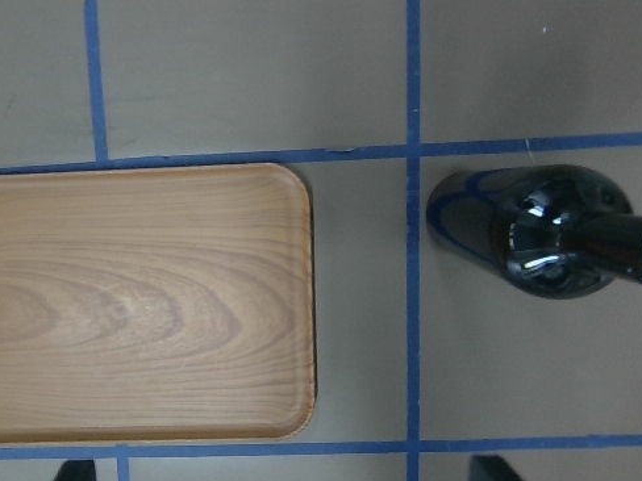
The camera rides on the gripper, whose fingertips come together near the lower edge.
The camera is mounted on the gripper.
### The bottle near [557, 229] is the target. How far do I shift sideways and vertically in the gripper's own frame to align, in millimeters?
right: 153 millimeters and up: 54 millimeters

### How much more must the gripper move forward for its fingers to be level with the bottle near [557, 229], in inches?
about 6.1 inches

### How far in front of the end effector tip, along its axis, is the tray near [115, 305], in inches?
about 13.3 inches

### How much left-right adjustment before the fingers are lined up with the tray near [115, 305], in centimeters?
left: 10.8 centimeters

